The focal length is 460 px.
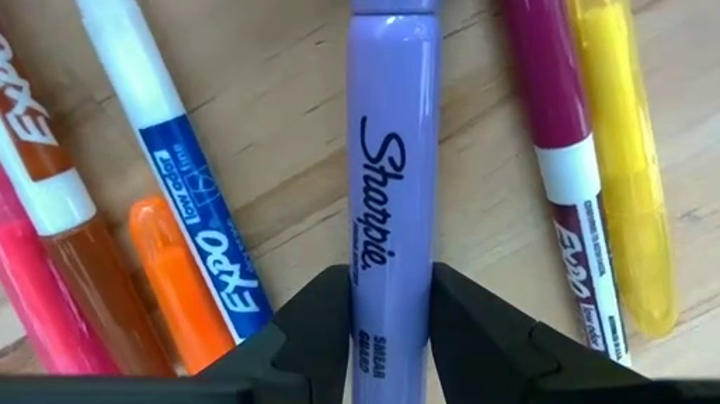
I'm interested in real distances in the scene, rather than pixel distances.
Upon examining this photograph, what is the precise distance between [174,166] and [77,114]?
0.026 m

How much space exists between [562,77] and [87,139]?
0.101 meters

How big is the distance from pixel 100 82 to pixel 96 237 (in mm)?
33

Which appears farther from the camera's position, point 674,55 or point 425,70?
point 674,55

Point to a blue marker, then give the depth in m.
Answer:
(166, 140), 0.089 m

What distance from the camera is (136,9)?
8.6 centimetres

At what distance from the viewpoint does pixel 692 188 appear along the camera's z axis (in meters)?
0.111

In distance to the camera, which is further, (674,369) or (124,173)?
(674,369)

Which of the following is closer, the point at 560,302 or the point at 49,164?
the point at 49,164

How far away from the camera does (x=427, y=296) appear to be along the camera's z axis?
0.306 feet

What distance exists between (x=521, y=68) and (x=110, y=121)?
0.287 ft

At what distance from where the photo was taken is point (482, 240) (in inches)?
4.42

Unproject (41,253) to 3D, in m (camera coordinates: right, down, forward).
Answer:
(-0.070, 0.011, 0.097)

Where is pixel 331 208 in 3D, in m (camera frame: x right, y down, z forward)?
(-0.007, 0.002, 0.107)

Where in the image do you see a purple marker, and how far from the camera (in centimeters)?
(392,191), 8.3 centimeters

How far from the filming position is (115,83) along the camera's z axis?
8.7 centimetres

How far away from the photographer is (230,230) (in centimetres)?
9.7

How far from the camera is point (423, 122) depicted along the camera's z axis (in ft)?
0.259

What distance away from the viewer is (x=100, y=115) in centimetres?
9.5
